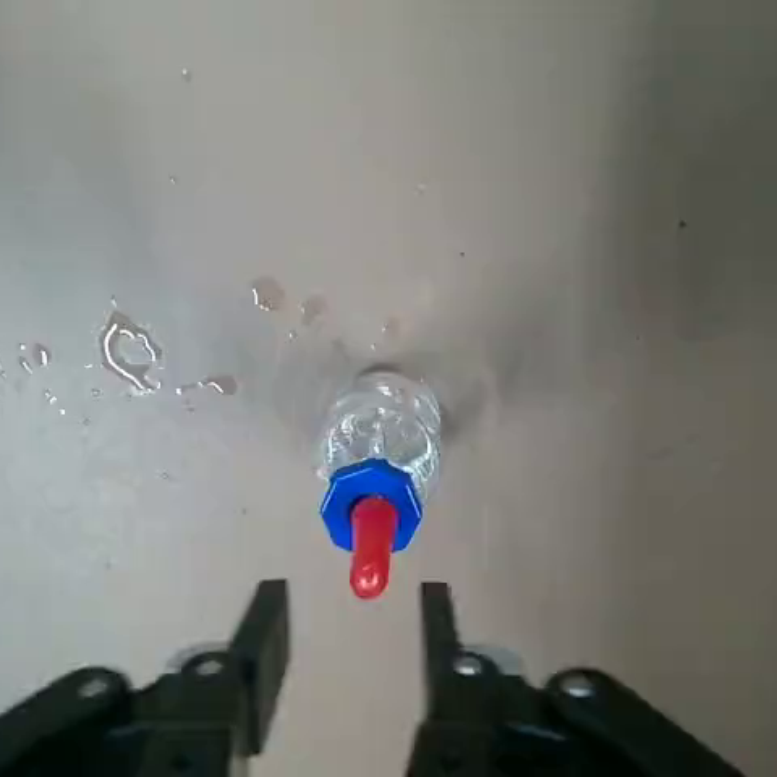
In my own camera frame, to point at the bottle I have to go up.
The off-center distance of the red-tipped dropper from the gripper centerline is 4 millimeters right.
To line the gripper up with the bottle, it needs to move 4 millimeters right.
